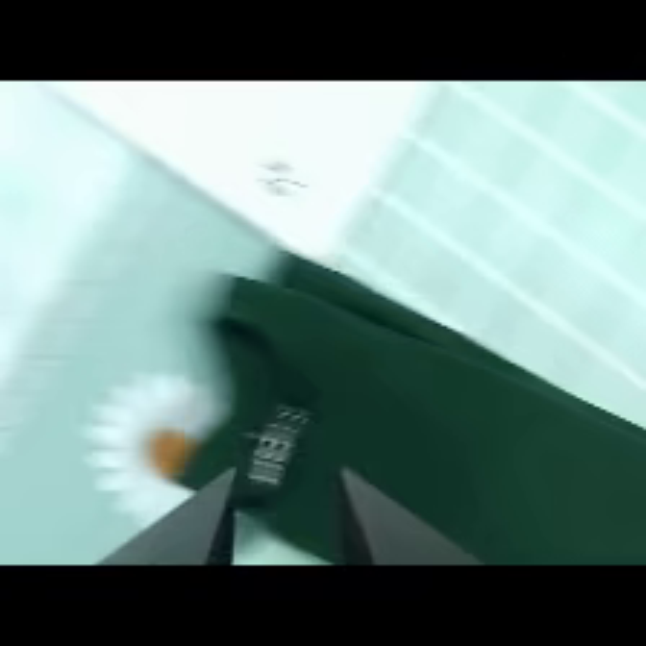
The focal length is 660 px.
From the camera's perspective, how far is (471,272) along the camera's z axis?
50.1cm

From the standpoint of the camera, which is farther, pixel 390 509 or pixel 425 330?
pixel 425 330

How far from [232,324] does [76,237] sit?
0.137 m

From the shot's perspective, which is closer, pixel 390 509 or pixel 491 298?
pixel 390 509

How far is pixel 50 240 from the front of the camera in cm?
50.8

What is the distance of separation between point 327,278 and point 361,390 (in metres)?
0.089

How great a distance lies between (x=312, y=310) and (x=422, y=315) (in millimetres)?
84

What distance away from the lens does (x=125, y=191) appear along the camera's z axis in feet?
1.660

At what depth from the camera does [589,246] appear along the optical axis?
1.643 ft

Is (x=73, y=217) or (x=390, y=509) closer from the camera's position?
(x=390, y=509)

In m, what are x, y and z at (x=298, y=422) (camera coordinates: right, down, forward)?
(0.013, 0.046, 0.493)

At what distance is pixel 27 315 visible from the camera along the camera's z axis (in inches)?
20.01

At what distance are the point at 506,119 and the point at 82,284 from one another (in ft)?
1.141

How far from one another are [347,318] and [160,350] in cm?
14.4

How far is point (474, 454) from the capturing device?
0.474 metres

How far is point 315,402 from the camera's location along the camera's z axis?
491 millimetres

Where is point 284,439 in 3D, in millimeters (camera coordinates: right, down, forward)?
(2, 59, 492)

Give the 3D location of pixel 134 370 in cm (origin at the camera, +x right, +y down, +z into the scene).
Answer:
(-11.2, 0.8, 50.4)

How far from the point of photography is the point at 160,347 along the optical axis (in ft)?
1.651

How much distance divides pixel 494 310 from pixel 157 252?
260 millimetres

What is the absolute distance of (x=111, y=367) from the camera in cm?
50.5
